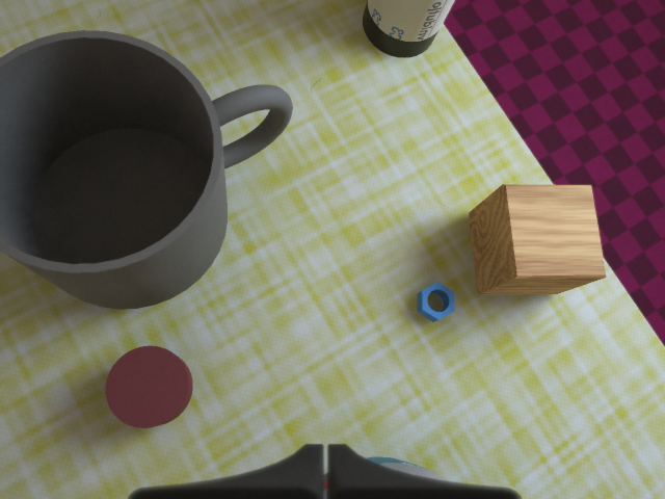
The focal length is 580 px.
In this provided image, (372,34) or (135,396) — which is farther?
(372,34)

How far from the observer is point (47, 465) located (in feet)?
0.79

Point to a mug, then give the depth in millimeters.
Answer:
[118,165], 274 millimeters

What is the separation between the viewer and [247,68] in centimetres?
30.2

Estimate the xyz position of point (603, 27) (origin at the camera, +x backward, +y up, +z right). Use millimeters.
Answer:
(-1176, 453, 552)

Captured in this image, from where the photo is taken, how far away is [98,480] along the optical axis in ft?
0.80

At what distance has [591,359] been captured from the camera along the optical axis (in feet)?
0.95

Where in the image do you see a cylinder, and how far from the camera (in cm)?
(149,387), 23.4 cm

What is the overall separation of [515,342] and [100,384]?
196mm

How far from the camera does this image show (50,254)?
25.9 centimetres

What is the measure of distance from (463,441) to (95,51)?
22.9 centimetres

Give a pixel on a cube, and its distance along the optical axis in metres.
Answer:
(535, 240), 0.253 metres

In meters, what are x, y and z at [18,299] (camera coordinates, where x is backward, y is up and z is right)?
(-0.256, -0.022, -0.139)

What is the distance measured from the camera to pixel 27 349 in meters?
0.25

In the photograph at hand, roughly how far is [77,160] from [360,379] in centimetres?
16.8

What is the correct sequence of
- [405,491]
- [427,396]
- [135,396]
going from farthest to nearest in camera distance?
[427,396], [135,396], [405,491]

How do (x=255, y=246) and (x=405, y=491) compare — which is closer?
(x=405, y=491)

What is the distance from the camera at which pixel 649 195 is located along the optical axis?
3.577ft

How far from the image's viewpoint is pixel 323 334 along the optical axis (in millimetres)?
272

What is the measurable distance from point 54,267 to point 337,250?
0.13 meters

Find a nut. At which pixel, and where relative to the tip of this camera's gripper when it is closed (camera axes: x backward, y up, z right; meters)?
[445, 296], offset (-0.155, 0.027, 0.056)
